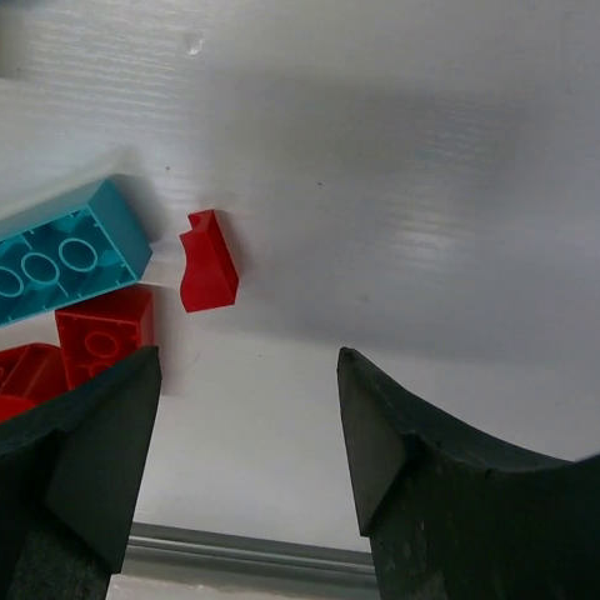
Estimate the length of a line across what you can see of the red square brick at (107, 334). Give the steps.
Actual span: about 3.6 cm
Endpoints: (61, 350), (152, 320)
Span in pixels = sqrt((152 - 61)^2 + (350 - 320)^2) = 96 px
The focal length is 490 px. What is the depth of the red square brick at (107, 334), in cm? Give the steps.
Depth = focal length * actual span / span in pixels = 490 * 3.6 / 96 = 18.4 cm
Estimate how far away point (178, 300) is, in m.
0.198
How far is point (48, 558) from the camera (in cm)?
7.6
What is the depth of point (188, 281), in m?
0.176
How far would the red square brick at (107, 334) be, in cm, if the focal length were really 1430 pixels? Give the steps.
Depth = focal length * actual span / span in pixels = 1430 * 3.6 / 96 = 53.6 cm
